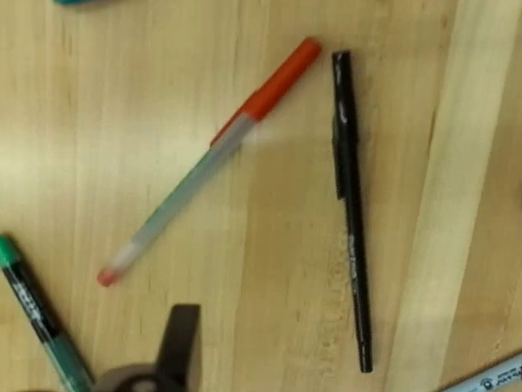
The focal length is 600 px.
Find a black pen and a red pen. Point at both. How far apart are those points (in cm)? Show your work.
Black pen: pixel (352, 206), depth ≈ 27.3 cm
Red pen: pixel (208, 165), depth ≈ 27.5 cm
Difference in the image plane ≈ 6.8 cm
Depth difference = 27.5 - 27.3 = 0.2 cm
Straight-line distance = sqrt(difference in the image plane^2 + depth difference^2) = sqrt(6.8^2 + 0.2^2) = 6.8 cm
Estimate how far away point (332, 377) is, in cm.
30.6
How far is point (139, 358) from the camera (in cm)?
30.7
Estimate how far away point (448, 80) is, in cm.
26.2
